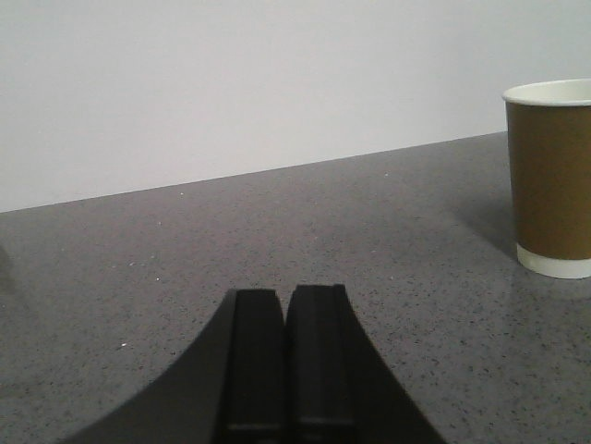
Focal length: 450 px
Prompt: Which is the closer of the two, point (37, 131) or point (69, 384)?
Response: point (69, 384)

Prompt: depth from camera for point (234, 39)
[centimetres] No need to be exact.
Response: 65

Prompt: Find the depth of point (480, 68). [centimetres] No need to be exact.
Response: 70

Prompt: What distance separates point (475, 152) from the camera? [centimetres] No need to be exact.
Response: 65

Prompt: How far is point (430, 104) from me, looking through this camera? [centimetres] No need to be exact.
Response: 71

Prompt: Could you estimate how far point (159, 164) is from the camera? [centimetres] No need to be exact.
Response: 70

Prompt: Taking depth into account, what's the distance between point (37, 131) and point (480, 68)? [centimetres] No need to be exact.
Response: 66

